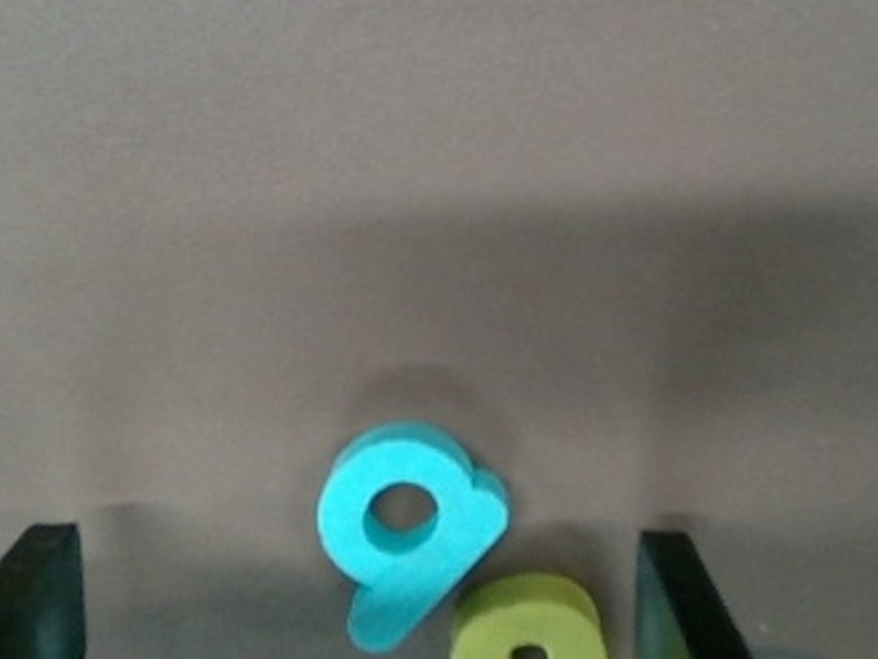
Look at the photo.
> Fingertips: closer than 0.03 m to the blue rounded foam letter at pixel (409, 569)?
yes
